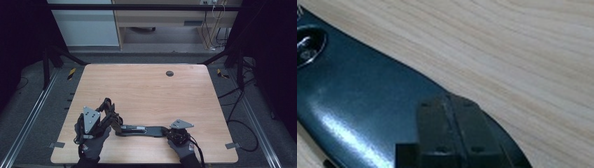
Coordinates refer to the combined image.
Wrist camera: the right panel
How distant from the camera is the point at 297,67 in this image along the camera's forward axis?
5.51 inches

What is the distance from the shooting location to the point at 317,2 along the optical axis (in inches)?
7.63

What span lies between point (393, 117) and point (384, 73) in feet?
0.075

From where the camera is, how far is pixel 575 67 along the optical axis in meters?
0.152

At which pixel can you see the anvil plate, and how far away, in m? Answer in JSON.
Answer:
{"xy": [297, 47], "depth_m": 0.145}

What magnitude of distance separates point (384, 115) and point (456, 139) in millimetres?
47

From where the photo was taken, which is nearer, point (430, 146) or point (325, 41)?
point (430, 146)

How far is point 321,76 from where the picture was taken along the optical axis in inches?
5.39

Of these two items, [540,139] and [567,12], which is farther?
[567,12]

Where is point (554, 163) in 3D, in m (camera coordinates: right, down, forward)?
(0.038, 0.028, 0.125)

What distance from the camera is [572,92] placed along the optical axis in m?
0.143

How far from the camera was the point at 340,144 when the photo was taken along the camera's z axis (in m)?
0.118

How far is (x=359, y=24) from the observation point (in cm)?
17.9

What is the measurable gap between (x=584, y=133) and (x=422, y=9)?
99 millimetres

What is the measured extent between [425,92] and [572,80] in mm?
65

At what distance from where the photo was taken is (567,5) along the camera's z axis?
176 millimetres

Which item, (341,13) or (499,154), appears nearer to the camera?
(499,154)

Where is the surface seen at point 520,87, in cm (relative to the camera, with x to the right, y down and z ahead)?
(3.0, 0.2, 14.7)
